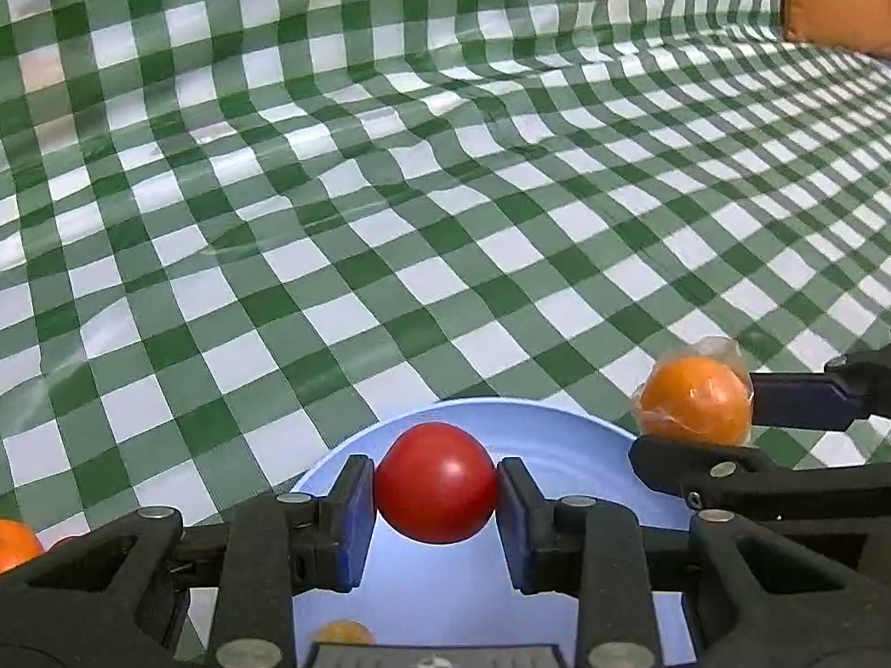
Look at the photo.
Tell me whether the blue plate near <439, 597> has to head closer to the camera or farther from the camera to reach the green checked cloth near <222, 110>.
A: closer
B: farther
B
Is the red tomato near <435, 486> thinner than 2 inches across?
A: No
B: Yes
B
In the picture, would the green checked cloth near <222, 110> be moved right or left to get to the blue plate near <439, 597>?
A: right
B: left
A
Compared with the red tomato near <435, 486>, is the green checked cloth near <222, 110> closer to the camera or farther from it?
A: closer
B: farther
B
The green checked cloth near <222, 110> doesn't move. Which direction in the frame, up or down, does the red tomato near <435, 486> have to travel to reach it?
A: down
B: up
B
